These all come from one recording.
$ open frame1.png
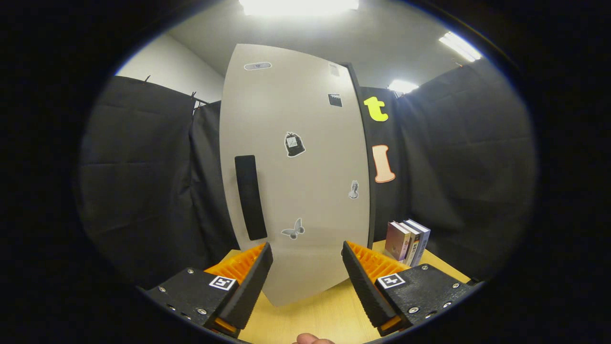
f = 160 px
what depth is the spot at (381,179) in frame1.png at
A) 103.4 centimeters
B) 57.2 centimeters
A

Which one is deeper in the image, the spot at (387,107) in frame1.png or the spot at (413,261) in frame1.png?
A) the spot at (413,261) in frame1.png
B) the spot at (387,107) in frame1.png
B

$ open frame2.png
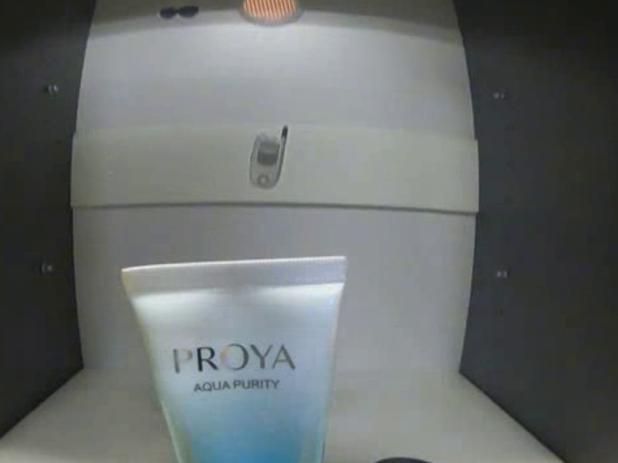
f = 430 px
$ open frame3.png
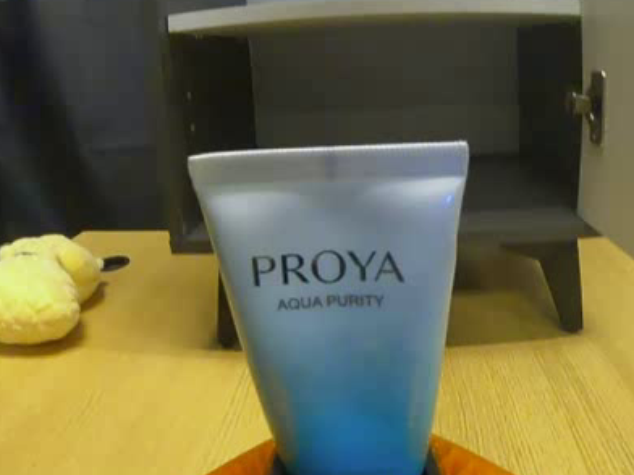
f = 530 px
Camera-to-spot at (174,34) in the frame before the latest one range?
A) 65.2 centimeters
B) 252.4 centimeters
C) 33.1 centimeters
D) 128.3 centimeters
C

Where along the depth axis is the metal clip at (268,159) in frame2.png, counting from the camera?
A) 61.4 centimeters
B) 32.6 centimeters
B

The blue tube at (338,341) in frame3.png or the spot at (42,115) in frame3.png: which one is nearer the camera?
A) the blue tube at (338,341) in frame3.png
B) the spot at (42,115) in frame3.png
A

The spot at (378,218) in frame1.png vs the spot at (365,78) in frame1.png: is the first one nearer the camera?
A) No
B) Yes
B

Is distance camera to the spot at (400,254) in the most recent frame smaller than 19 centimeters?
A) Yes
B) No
A

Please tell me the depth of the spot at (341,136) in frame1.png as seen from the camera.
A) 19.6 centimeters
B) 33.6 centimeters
B

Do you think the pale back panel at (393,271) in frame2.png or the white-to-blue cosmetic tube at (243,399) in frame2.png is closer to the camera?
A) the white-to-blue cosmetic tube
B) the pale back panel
A

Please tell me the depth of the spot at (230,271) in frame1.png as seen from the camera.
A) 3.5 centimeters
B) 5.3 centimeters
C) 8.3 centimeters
C

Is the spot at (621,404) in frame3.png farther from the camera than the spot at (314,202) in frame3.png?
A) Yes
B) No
A

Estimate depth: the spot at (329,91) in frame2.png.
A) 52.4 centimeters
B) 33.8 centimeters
B

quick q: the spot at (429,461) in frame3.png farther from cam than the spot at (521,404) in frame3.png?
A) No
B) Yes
A

